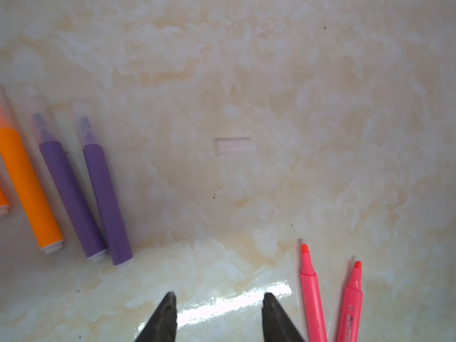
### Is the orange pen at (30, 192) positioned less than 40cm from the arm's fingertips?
yes

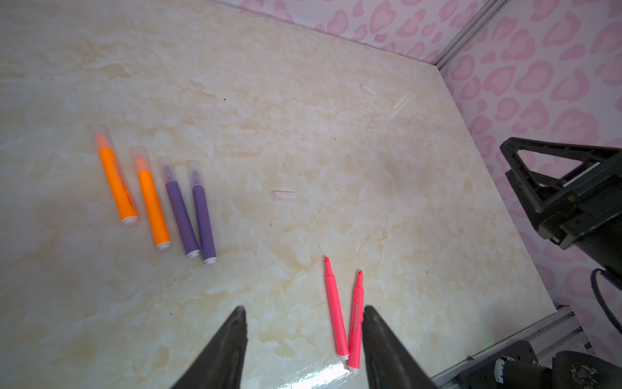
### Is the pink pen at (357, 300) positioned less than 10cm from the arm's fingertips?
no

